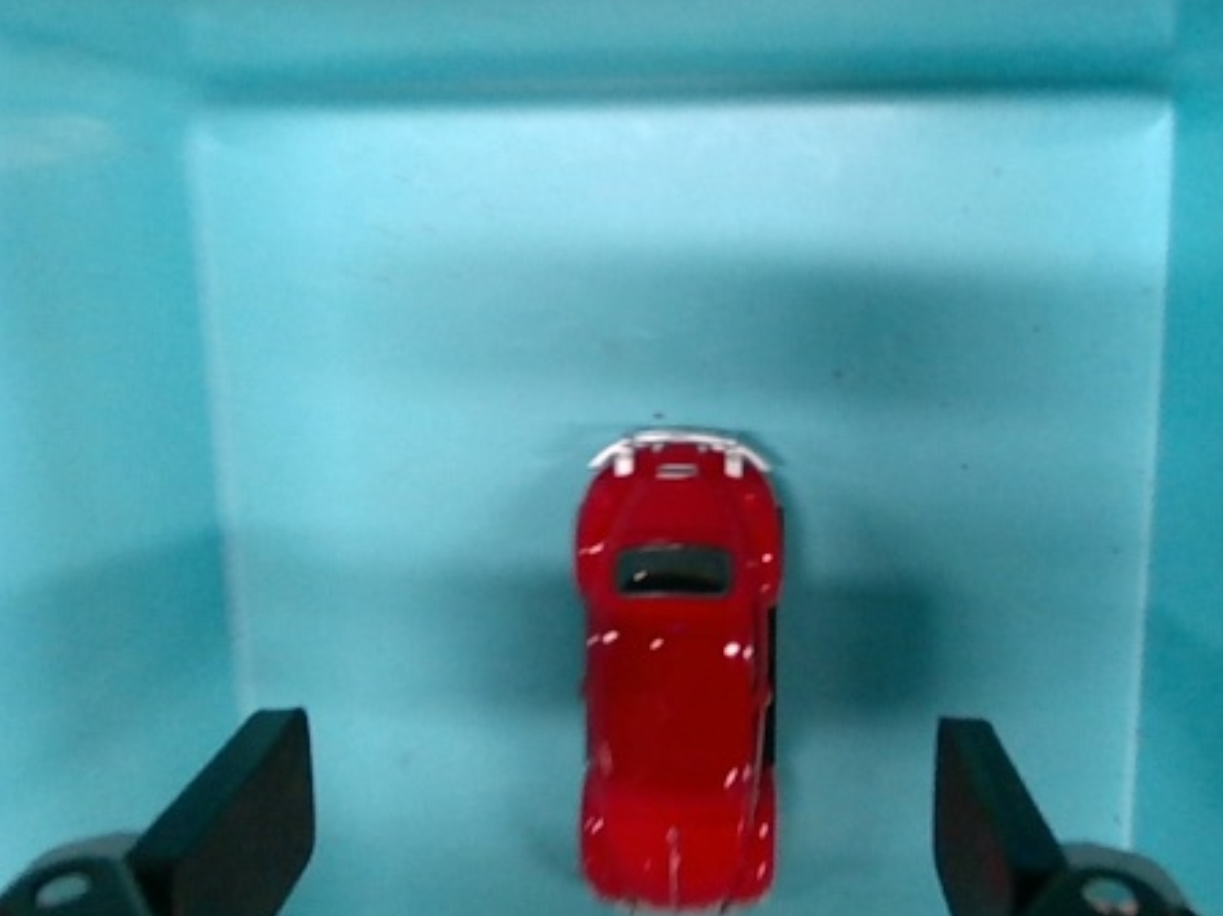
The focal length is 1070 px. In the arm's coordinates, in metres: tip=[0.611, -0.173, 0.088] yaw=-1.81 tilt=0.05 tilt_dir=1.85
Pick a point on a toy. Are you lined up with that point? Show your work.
Toy: pixel (681, 516)
Where the gripper would land: (657, 617)
Offset right in the image ≈ 0.005 m
Offset up in the image ≈ 0.019 m
Image right, in the arm's axes = (cos(yaw), sin(yaw)) = (cos(-1.81), sin(-1.81)) = (-0.237, -0.972)
Image up, in the arm's axes = (-sin(yaw), cos(yaw)) = (0.972, -0.237)
Move = offset right × image right + offset up × image up = 0.005 × (-0.237, -0.972) + 0.019 × (0.972, -0.237) = (0.017, -0.009) m
Target = tip + move = (0.611, -0.173) + (0.017, -0.009) = (0.628, -0.182) m
Distance to move = √(0.017² + (-0.009)²) = 0.019 m
Lined up (within 0.02 m)? 0.019 < 0.02, so yes
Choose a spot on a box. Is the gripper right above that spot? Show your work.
Box: pixel (1109, 256)
Where the gripper would land: (657, 617)
Offset right in the image ≈ 0.100 m
Offset up in the image ≈ 0.071 m
Image right, in the arm's axes = (cos(yaw), sin(yaw)) = (cos(-1.81), sin(-1.81)) = (-0.237, -0.972)
Image up, in the arm's axes = (-sin(yaw), cos(yaw)) = (0.972, -0.237)
Move = offset right × image right + offset up × image up = 0.100 × (-0.237, -0.972) + 0.071 × (0.972, -0.237) = (0.045, -0.114) m
Target = tip + move = (0.611, -0.173) + (0.045, -0.114) = (0.656, -0.287) m
Distance to move = √(0.045² + (-0.114)²) = 0.123 m
Lined up (within 0.02 m)? 0.123 ≥ 0.02, so no
